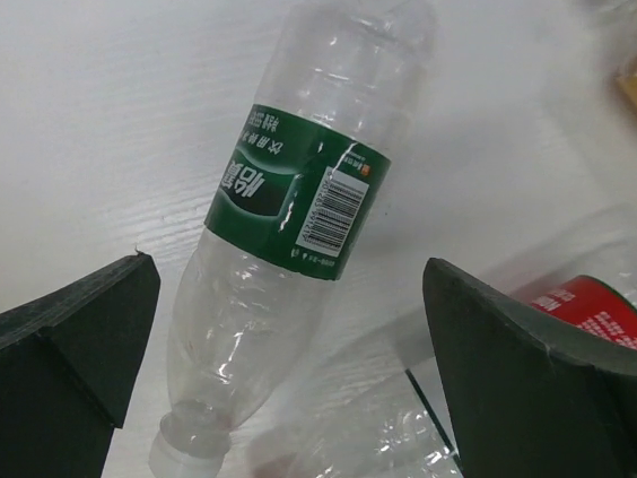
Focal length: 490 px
Relative to the gripper, the blue-capped bottle at (334, 104) is on the right.
Along the gripper's pointing direction, the blue-capped bottle at (334, 104) lies ahead of the fingertips by 6.4 cm.
Moving straight along its axis, the tool tip reaches the level of the green label at (302, 179) after 4.2 cm.
I need to move sideways to line up with the green label at (302, 179), and the move is 0.4 cm right.
